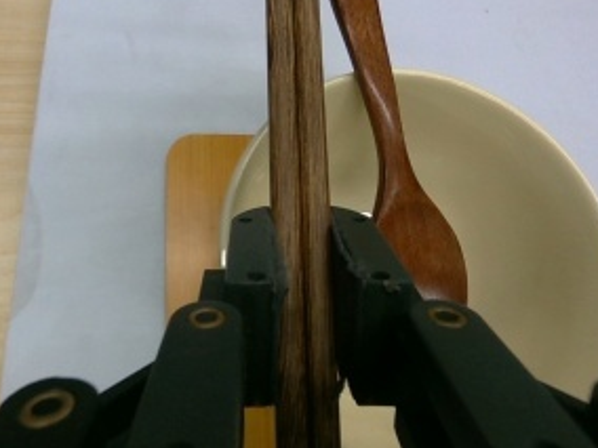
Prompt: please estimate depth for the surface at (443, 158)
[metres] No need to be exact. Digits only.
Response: 0.17

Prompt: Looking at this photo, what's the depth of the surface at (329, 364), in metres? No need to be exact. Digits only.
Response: 0.09

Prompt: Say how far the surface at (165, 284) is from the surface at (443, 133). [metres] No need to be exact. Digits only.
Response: 0.12

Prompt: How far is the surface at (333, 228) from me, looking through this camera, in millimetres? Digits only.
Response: 97

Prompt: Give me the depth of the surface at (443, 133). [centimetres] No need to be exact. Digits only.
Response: 17

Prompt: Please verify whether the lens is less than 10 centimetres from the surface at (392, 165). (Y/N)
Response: N.

